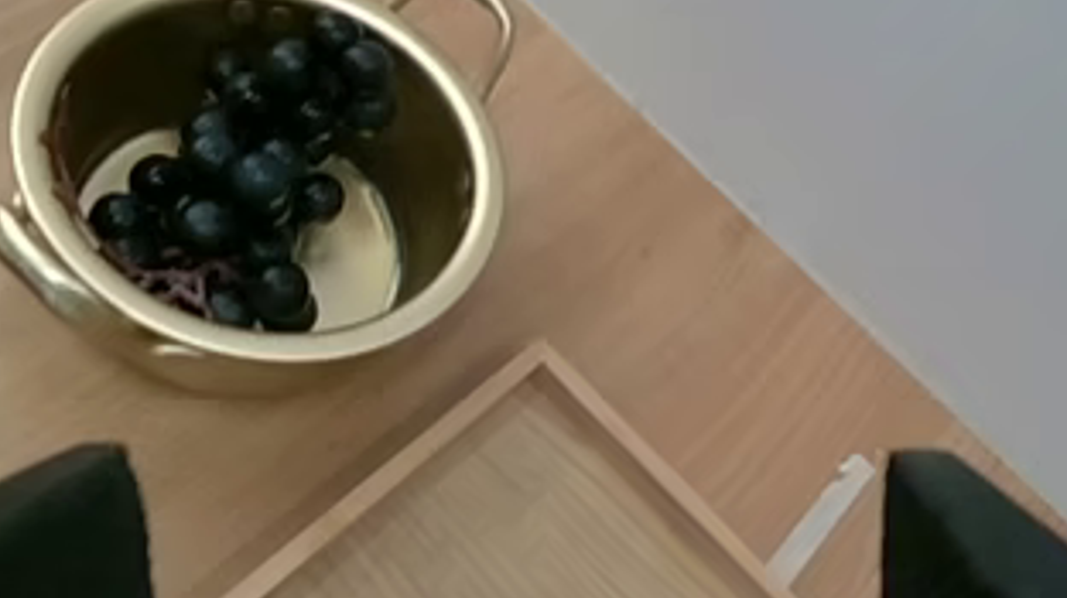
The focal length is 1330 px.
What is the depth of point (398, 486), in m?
0.46
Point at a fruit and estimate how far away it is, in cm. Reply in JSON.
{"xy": [319, 203], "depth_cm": 50.0}
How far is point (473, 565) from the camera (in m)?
0.46
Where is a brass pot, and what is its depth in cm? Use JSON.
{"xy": [114, 76], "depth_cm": 48.4}
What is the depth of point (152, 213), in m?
0.47
